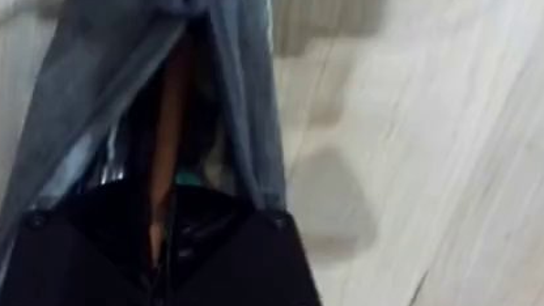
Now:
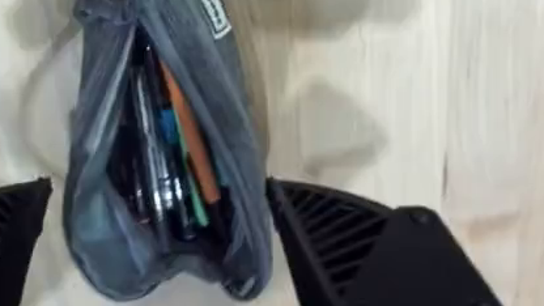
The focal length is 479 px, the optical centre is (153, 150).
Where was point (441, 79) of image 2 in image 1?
[456, 189]
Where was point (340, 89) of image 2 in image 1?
[348, 164]
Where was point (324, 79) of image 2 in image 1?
[336, 146]
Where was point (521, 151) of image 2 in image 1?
[499, 291]
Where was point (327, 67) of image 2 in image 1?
[345, 134]
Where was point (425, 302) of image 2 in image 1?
on the gripper
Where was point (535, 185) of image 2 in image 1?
out of view
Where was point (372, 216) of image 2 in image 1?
on the gripper
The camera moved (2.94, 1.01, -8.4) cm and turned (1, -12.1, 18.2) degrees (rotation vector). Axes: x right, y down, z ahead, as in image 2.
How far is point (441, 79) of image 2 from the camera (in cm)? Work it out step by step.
Match in image 1: (456, 189)
Lens distortion: small
Corrected for the turn = (456, 189) rotated by (-1, 12.1, -18.2) degrees = (618, 73)
Shift in x = 618 - 441 = 177 px
Pixels from centre = 618 - 153 = 465 px
Depth = (focal length · move right - pixels from centre · move ahead) / shift = (479 · 2.94 - 465 · (-8.4)) / 177 = (1408.26 - (-3906)) / 177 = 5314.26 / 177 = 30.0 cm
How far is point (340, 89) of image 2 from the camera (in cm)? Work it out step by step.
Match in image 1: (348, 164)
Lens distortion: small
Corrected for the turn = (348, 164) rotated by (-1, 12.1, -18.2) degrees = (472, 88)
Shift in x = 472 - 340 = 132 px
Pixels from centre = 472 - 153 = 319 px
Depth = (focal length · move right - pixels from centre · move ahead) / shift = (479 · 2.94 - 319 · (-8.4)) / 132 = (1408.26 - (-2679.6)) / 132 = 4087.86 / 132 = 31.0 cm
